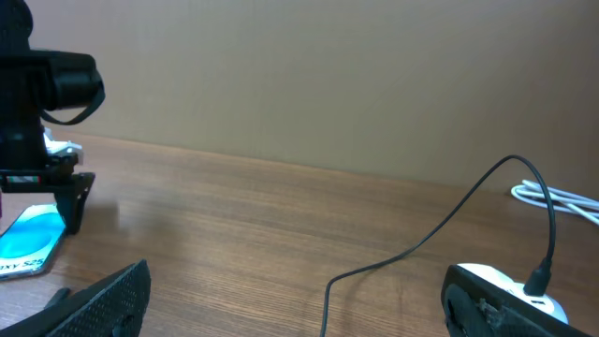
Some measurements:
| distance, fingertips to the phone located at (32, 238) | 16.9 in |
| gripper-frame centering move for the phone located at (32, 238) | 12.9 in left, 6.4 in down |
